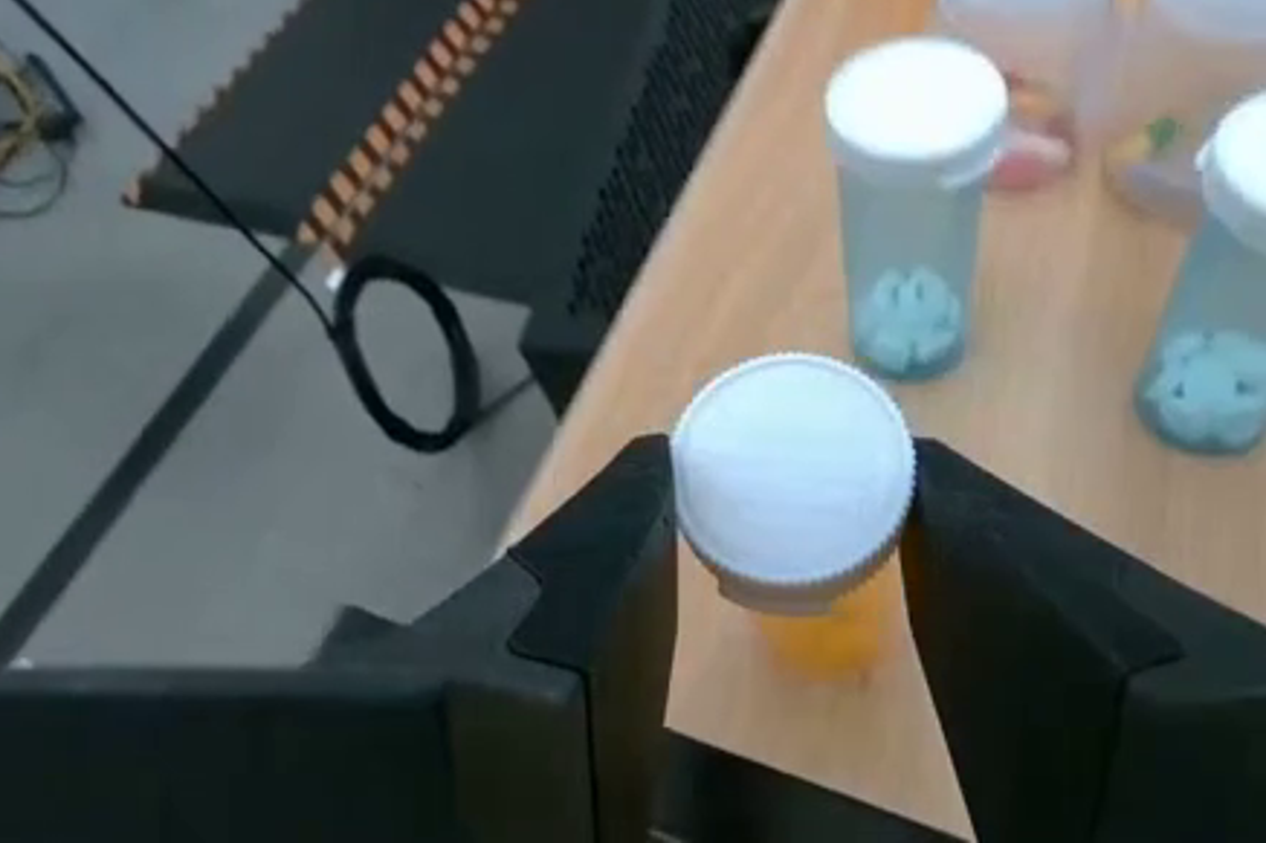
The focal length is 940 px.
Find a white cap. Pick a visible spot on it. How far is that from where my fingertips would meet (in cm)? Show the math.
Where the fingertips would meet: pixel (786, 495), depth: about 11.0 cm
White cap: pixel (792, 438), depth: about 9.7 cm
Forward = object depth - fingertip depth = 9.7 - 11.0 = -1.3 cm
Right of the fingertips: about -0.1 cm
Down from the fingertips: about -0.8 cm
Straight-line distance = sqrt(forward^2 + right^2 + down^2) = sqrt((-1.3)^2 + (-0.1)^2 + (-0.8)^2) = 1.5 cm
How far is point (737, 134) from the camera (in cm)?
22.3
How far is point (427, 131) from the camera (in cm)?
176.7
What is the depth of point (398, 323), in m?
1.479
